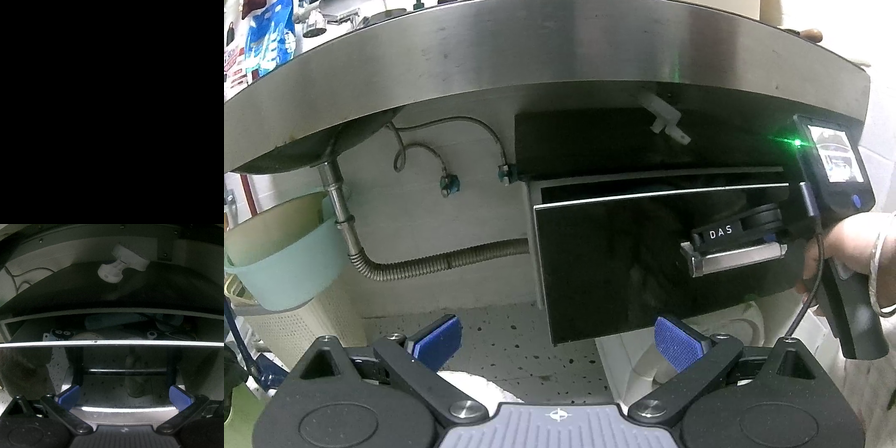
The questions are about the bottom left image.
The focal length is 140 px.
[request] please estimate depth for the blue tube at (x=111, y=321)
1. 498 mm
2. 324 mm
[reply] 2.
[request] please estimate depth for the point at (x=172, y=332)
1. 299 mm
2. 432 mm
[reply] 1.
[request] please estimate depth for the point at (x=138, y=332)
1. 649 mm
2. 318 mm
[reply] 2.
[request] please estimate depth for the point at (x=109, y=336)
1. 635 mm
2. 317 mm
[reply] 2.
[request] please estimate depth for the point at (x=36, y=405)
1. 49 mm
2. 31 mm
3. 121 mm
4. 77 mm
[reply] 4.
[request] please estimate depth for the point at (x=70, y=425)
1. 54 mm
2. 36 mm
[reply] 1.
